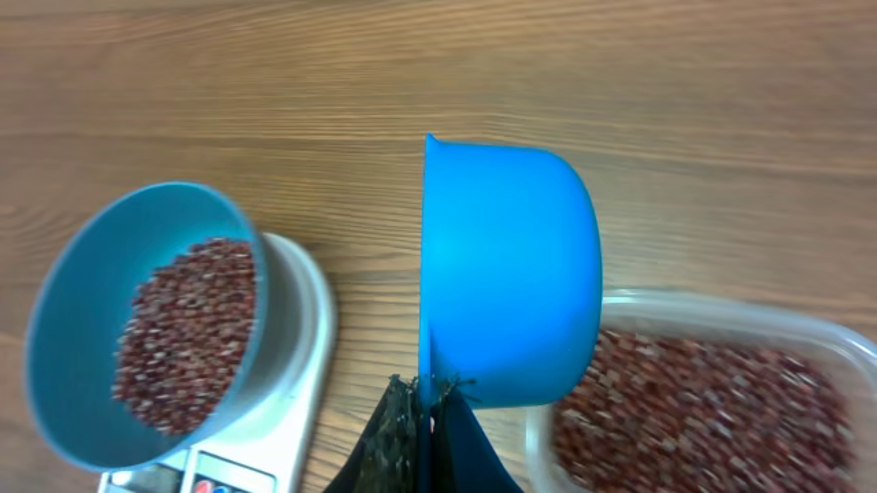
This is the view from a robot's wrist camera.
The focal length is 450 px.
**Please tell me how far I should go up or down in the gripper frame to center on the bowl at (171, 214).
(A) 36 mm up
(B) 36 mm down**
B

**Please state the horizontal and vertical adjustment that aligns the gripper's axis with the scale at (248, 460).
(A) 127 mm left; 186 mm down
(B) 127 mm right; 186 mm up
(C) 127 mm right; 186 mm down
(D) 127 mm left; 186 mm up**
A

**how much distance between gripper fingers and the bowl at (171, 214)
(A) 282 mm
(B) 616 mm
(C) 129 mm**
A

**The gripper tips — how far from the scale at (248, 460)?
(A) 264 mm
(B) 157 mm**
A

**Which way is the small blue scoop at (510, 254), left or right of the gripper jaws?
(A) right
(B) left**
A

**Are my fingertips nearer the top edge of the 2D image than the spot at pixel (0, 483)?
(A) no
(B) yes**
B

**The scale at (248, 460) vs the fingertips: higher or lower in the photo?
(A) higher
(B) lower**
B

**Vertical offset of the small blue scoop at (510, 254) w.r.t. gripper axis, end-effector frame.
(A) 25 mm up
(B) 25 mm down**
A

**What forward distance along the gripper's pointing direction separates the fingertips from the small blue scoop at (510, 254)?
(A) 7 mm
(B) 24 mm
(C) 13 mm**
B

